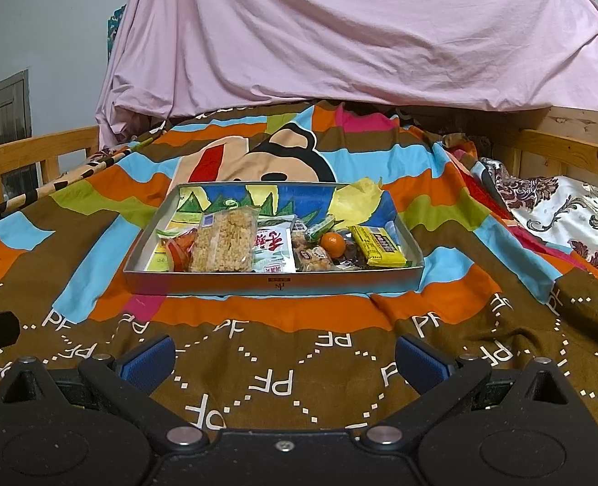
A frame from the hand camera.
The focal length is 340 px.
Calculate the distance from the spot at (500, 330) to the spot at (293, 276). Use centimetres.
About 21.3 cm
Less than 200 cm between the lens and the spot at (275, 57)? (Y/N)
Y
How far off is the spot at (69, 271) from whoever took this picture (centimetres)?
About 31.9 cm
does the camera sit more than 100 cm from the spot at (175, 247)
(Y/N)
N
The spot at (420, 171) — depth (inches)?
About 23.3 in
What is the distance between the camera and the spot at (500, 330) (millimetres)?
About 246 mm
